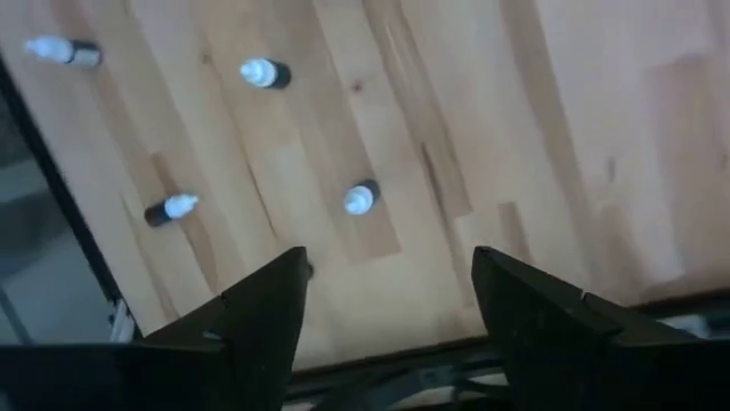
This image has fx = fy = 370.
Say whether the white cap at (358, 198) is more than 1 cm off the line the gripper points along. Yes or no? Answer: yes
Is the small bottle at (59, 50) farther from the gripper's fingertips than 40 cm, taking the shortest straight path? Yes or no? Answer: no
